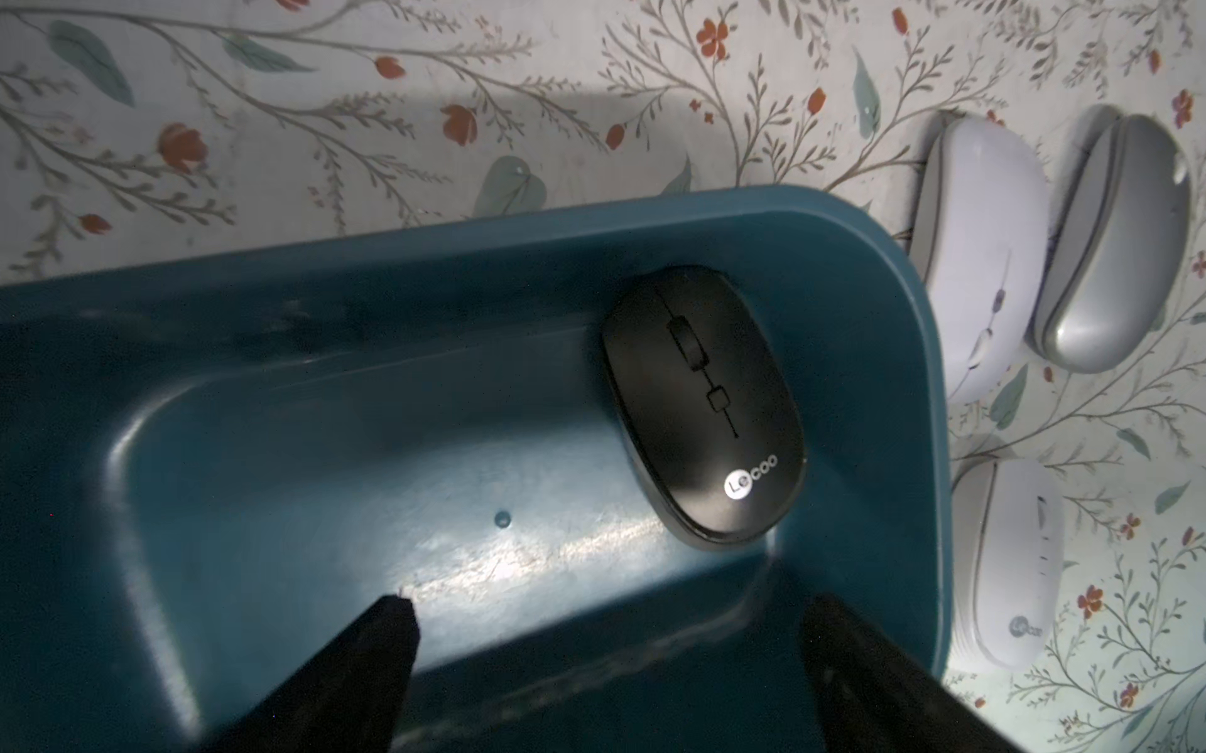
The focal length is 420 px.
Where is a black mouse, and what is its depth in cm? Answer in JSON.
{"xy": [705, 401], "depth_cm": 13.5}
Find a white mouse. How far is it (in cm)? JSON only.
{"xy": [977, 252], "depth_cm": 16.0}
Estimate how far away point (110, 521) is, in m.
0.120
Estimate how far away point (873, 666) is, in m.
0.071
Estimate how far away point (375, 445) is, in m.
0.137
